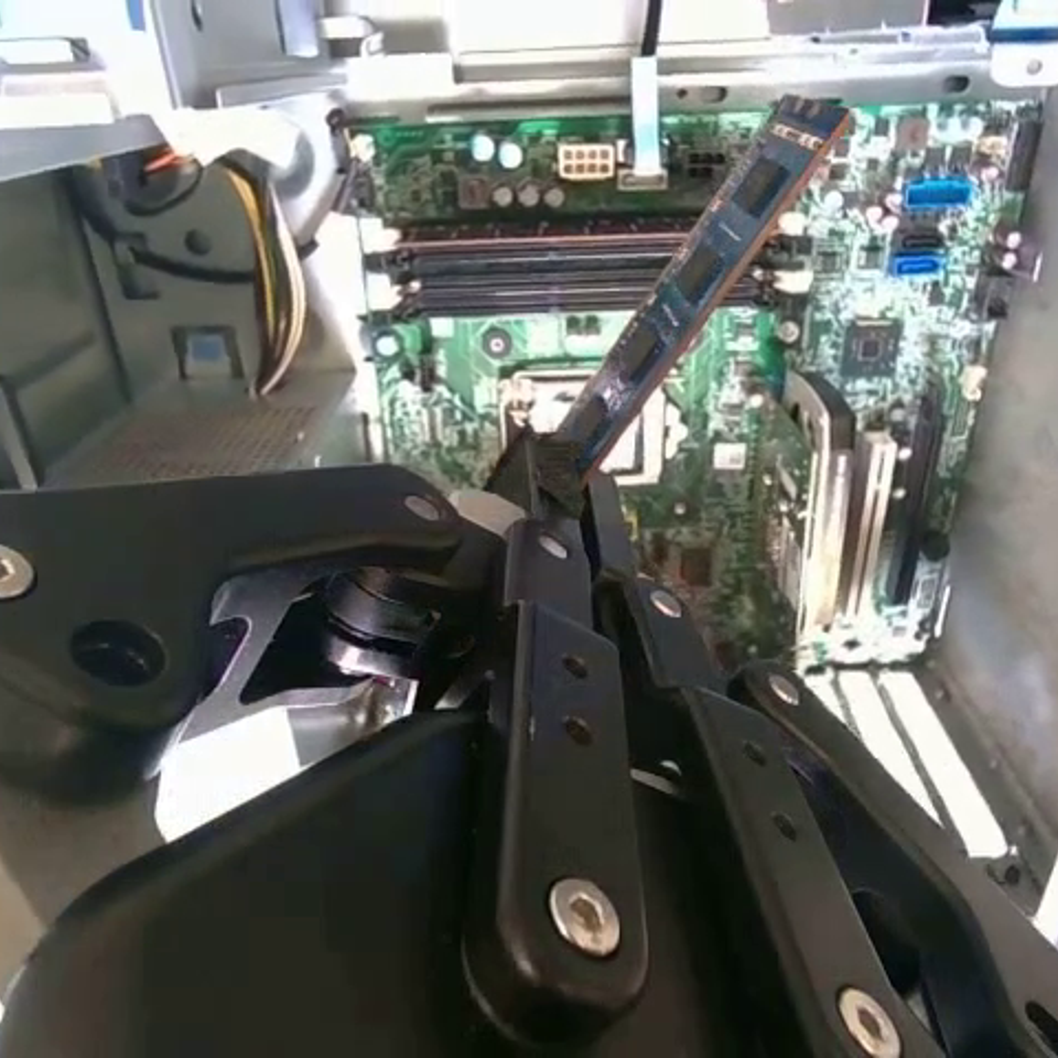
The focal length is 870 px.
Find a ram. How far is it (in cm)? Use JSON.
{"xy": [719, 245], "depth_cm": 14.3}
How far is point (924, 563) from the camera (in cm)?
39.0
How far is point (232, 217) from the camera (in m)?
0.33
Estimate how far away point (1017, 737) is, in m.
0.34
